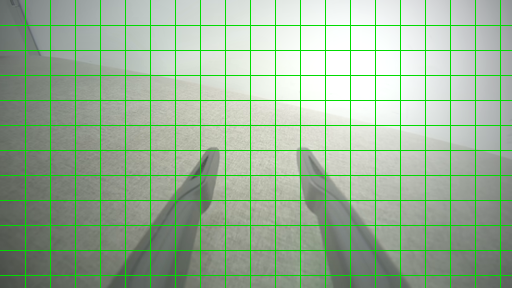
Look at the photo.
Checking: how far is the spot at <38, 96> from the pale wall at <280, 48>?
39.9 centimetres
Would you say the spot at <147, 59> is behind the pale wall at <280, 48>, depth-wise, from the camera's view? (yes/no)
Yes
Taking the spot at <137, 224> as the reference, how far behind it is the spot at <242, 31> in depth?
33.0 centimetres
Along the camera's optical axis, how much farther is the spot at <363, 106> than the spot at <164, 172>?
29.7 centimetres
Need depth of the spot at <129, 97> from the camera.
22.7 centimetres
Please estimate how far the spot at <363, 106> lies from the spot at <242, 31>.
31.7 centimetres
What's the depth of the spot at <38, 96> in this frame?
20.6 centimetres
